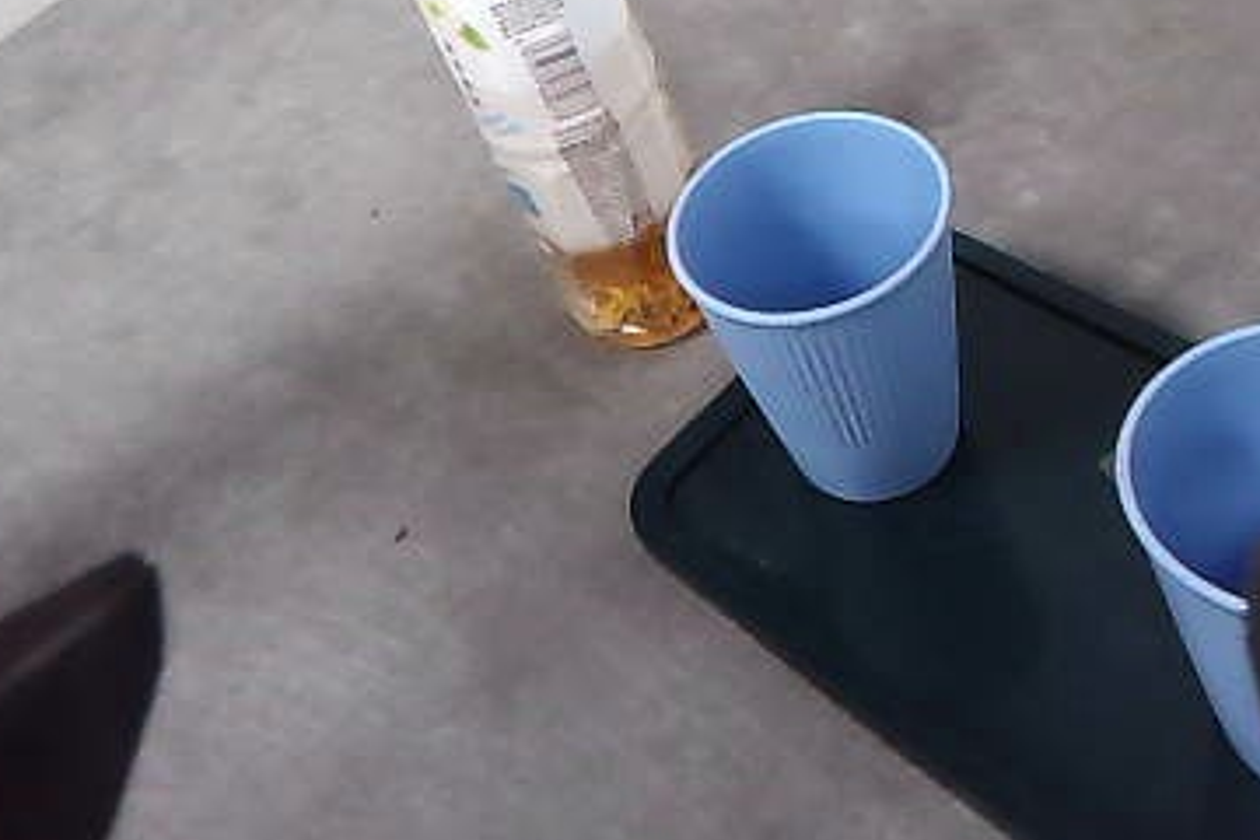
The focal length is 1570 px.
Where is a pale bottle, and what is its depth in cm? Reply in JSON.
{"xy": [544, 85], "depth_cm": 48.6}
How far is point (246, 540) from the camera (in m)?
0.566
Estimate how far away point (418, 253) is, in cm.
64.9
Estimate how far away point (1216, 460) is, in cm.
39.6
